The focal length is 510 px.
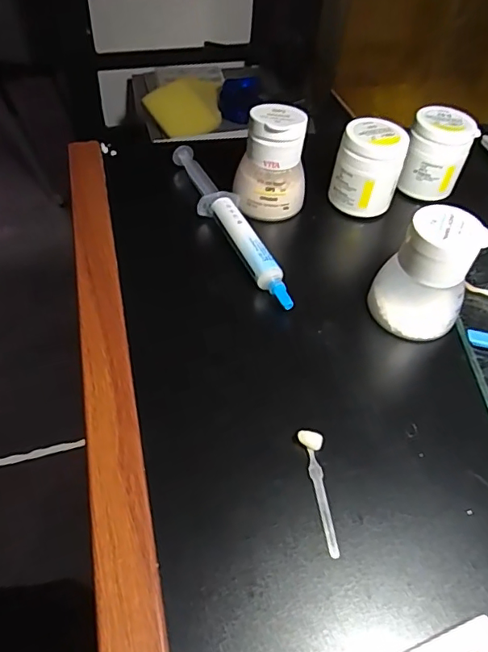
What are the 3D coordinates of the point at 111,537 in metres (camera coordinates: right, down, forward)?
(-0.054, 0.085, 0.208)

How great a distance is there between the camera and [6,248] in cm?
156.5

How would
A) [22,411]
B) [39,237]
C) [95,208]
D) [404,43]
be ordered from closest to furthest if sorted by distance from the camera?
[95,208] < [404,43] < [22,411] < [39,237]

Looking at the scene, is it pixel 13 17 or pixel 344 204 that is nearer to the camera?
pixel 344 204

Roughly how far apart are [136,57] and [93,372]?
2.903 ft

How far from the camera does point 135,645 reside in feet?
0.604

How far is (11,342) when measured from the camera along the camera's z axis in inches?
51.22

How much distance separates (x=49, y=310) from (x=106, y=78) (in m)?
0.640

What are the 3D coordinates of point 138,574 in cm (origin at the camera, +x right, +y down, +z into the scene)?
(-4.1, 9.7, 20.0)

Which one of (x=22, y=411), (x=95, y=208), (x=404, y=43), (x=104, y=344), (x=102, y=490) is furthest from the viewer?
(x=22, y=411)

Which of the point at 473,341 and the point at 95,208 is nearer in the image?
the point at 473,341

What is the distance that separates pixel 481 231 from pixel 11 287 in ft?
4.765

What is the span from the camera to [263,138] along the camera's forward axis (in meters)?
0.318

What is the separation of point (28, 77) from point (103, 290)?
1.346 meters

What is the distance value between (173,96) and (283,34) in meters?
0.299

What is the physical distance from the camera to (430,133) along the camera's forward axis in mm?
356

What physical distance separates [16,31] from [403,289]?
1.337 metres

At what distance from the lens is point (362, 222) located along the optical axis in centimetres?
36.7

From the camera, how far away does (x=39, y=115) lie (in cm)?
147.1

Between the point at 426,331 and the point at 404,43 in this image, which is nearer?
the point at 426,331

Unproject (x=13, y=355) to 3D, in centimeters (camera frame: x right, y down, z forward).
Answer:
(-57.7, 7.3, 127.7)

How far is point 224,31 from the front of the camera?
3.146ft

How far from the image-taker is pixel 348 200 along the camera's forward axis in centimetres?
35.6
